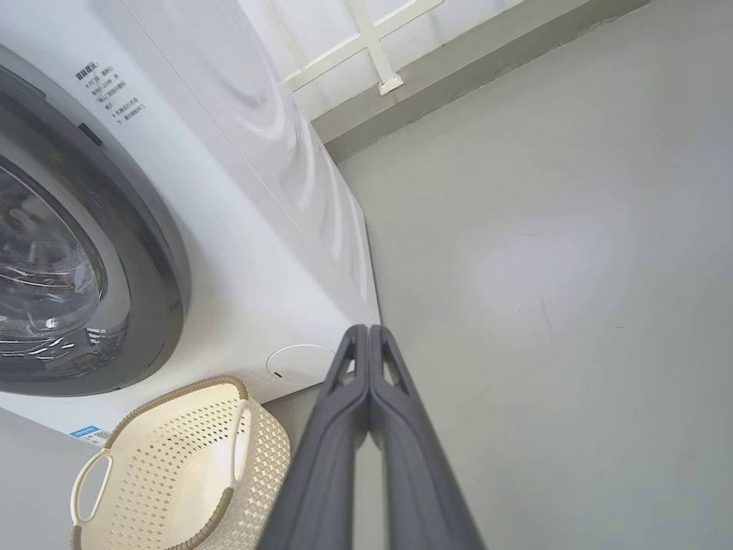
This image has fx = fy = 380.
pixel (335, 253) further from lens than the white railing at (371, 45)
No.
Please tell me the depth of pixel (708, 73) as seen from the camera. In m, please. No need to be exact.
The camera is 0.60 m from pixel (708, 73).
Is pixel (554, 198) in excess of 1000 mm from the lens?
No.
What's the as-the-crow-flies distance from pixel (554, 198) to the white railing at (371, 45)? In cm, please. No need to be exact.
approx 62 cm
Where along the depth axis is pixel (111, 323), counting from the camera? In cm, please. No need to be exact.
I'd estimate 39 cm.
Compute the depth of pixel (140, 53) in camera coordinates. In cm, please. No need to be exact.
Around 27 cm.
